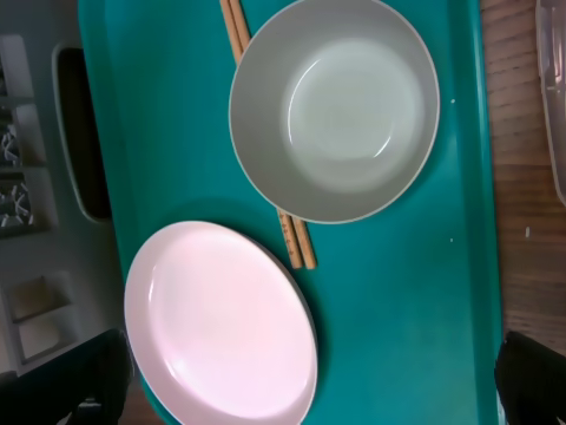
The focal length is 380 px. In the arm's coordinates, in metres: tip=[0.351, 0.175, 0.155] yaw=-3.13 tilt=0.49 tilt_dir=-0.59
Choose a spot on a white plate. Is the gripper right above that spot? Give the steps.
White plate: at (218, 324)
Where the gripper would land: (415, 230)
Offset right in the image ≈ -0.156 m
Offset up in the image ≈ -0.093 m
Image right, in the arm's axes = (cos(yaw), sin(yaw)) = (cos(-3.13), sin(-3.13)) = (-1.000, -0.012)
Image up, in the arm's axes = (-sin(yaw), cos(yaw)) = (0.012, -1.000)
Move = offset right × image right + offset up × image up = -0.156 × (-1.000, -0.012) + (-0.093) × (0.012, -1.000) = (0.155, 0.095) m
Target = tip + move = (0.351, 0.175) + (0.155, 0.095) = (0.506, 0.270) m
Length of the move = √(0.155² + 0.095²) = 0.182 m
Lined up (within 0.02 m)? 0.182 ≥ 0.02, so no
